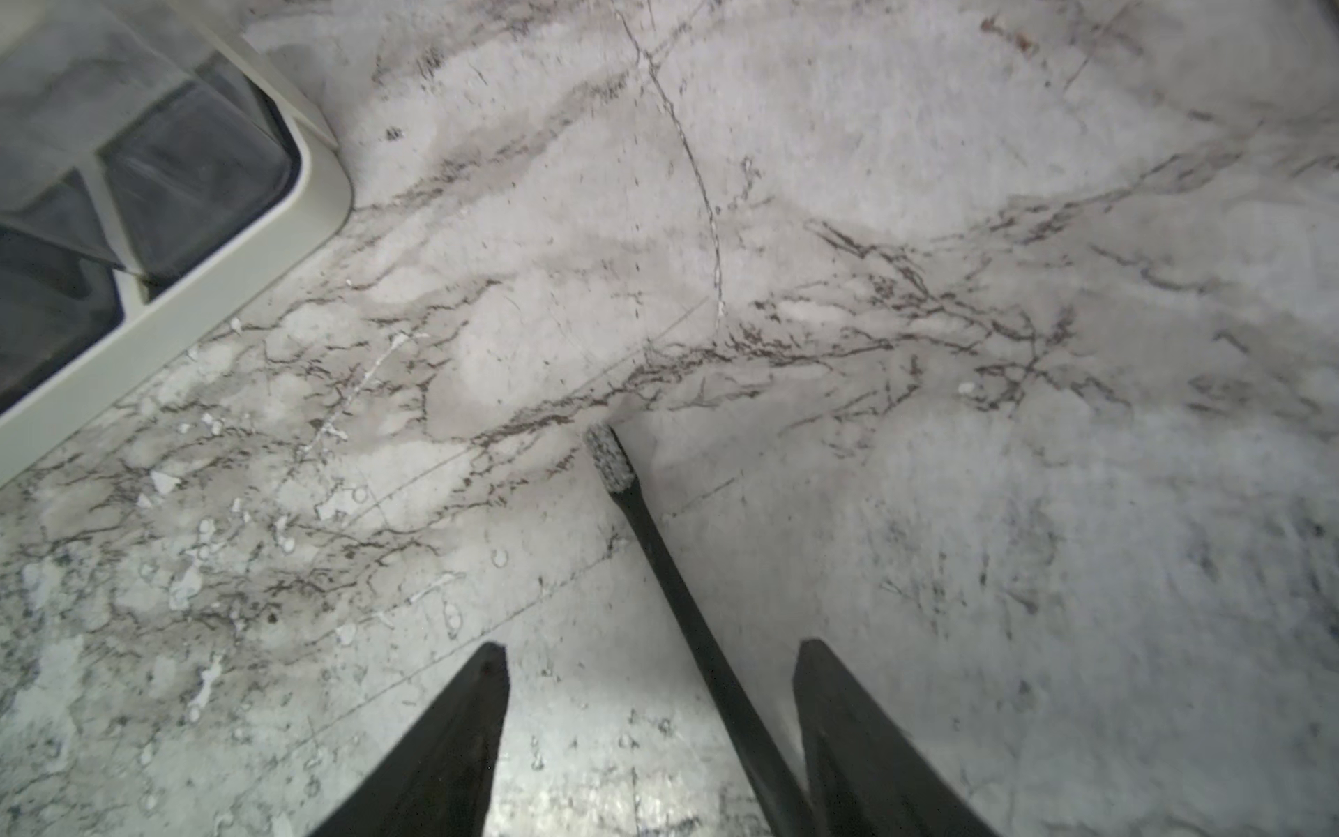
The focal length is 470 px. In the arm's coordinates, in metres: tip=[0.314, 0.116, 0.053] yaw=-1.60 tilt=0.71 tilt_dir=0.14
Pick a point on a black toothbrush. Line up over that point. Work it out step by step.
Black toothbrush: at (674, 581)
Spot straight below the gripper: (674, 632)
Error right in the picture ≈ 0.001 m
Error up in the picture ≈ 0.013 m
Picture right, in the arm's axes = (cos(yaw), sin(yaw)) = (cos(-1.60), sin(-1.60)) = (-0.029, -1.000)
Picture up, in the arm's axes = (-sin(yaw), cos(yaw)) = (1.000, -0.029)
Move = error right × picture right + error up × picture up = 0.001 × (-0.029, -1.000) + 0.013 × (1.000, -0.029) = (0.013, -0.001) m
Goal = tip + move = (0.314, 0.116) + (0.013, -0.001) = (0.327, 0.115) m
Length of the move = √(0.013² + (-0.001)²) = 0.013 m
Lined up already (within 0.02 m)? 0.013 < 0.02, so yes
